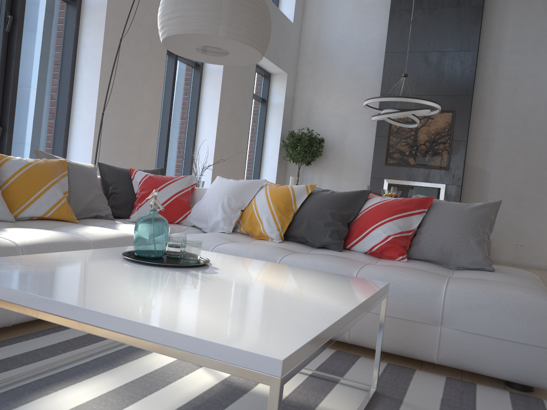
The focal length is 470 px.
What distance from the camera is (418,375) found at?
2.10 metres

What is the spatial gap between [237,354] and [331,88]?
28.1 feet

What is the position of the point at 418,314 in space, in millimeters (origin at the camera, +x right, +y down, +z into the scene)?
(662, 498, 2161)

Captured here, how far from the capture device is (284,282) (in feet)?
5.31

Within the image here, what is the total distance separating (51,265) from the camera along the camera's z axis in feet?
4.86

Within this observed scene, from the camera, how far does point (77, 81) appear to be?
4.83 m

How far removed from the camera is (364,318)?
2263 mm

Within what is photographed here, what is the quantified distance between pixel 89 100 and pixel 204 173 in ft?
7.77

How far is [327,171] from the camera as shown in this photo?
9.01 metres

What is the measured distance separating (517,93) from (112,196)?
6.88 meters

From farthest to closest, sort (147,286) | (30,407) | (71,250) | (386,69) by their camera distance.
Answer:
(386,69) → (71,250) → (30,407) → (147,286)

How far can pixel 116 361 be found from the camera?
6.17 ft

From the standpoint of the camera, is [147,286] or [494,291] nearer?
[147,286]

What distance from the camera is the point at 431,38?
7985mm

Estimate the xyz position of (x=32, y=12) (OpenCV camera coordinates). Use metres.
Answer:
(-2.27, -1.82, 4.48)

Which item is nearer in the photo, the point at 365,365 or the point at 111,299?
the point at 111,299

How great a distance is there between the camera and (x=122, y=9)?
4.88m

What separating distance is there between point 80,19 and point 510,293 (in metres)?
4.67

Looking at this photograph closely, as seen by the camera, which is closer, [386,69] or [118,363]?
[118,363]

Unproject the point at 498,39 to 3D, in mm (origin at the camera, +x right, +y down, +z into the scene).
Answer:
(3735, -2751, 7858)

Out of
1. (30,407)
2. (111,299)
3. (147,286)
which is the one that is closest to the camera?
(111,299)

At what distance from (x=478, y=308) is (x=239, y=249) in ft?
4.04

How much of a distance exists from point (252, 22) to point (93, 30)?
3088mm
